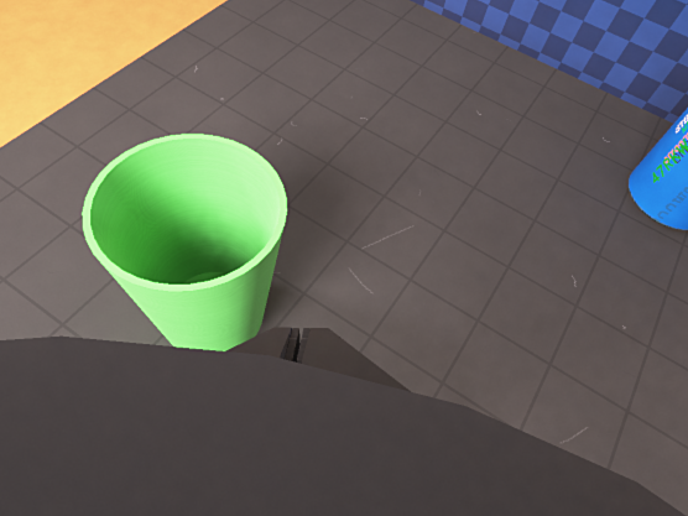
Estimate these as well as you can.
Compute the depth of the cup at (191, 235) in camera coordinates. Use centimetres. 29.5 cm
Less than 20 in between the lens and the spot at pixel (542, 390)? Yes
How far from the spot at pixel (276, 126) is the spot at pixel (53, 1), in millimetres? 1556 mm
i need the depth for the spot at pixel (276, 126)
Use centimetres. 40.5 cm
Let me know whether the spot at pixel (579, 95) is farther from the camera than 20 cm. Yes
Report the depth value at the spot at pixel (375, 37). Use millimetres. 481 mm
